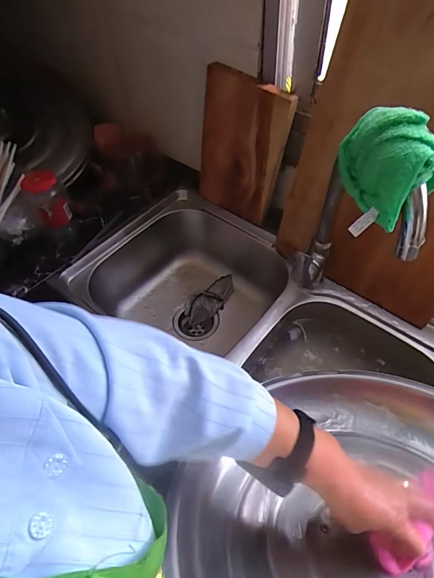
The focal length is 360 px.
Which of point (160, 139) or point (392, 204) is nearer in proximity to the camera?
point (392, 204)

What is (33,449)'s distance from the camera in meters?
0.192

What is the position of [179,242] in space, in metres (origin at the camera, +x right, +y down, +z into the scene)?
(-0.097, -0.122, 0.936)

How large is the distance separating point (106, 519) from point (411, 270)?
59.1 cm

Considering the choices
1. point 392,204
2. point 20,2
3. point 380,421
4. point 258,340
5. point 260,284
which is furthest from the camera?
point 20,2

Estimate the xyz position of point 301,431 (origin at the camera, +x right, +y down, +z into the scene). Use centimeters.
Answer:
(8.9, 15.1, 38.1)

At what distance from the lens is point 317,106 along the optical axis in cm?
62.2

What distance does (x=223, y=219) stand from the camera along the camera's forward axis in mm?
853

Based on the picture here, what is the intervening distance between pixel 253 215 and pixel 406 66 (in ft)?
1.331

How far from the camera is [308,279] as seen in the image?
2.062ft

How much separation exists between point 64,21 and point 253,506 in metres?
1.247

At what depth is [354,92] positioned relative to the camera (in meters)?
0.563

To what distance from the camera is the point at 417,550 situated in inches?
14.51

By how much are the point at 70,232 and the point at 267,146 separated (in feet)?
1.467

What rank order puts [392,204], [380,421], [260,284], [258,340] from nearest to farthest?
[392,204] → [380,421] → [258,340] → [260,284]

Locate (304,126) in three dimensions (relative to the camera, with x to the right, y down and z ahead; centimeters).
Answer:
(16.1, -29.8, 66.3)

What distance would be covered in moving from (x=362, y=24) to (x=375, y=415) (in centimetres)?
55.1

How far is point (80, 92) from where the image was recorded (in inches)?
46.36

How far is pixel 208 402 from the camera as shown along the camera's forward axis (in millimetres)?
319

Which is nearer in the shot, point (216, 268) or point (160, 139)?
point (216, 268)

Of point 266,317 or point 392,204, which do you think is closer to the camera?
point 392,204

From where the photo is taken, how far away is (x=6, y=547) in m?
0.170

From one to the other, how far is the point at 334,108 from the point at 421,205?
1.043ft
